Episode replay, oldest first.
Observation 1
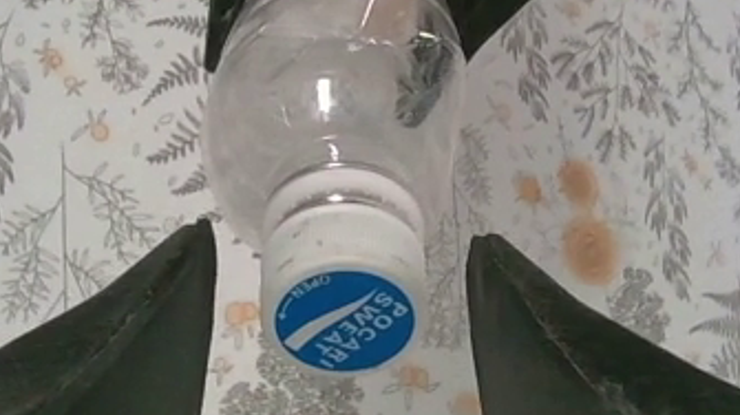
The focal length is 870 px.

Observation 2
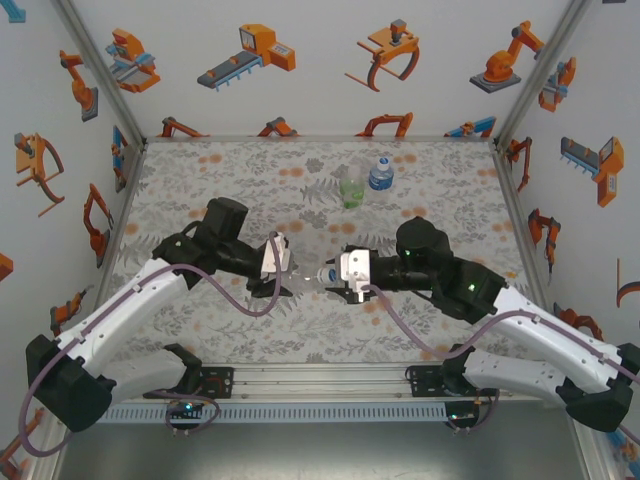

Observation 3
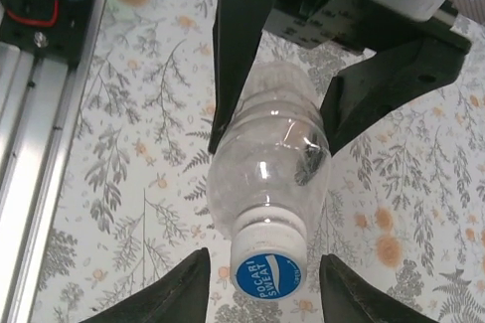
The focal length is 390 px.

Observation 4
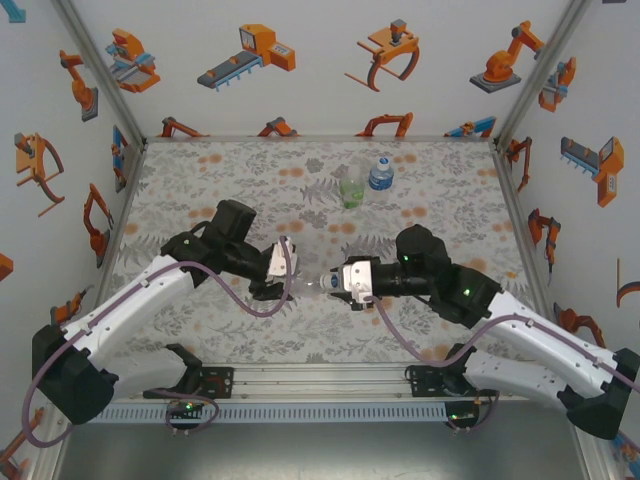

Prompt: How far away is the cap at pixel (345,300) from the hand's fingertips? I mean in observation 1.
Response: 0.9 centimetres

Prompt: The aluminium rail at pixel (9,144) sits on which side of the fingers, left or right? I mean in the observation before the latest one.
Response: Left

